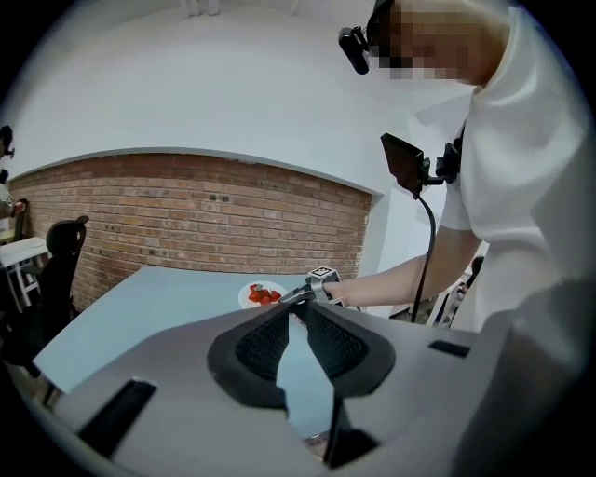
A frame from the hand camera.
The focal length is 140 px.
Is pixel column 350, row 137 further away from the camera than pixel column 397, row 291?
Yes.
please estimate depth for pixel column 368, row 170
Give it in cm. Roughly is fine.
Approx. 83cm.
For this image, determine the depth of pixel column 289, row 134. Give it in cm. Roughly is fine.
Approx. 64cm.
Depth of pixel column 220, row 332 from the viewer, in cm? Roughly is fine.
Approx. 6cm.
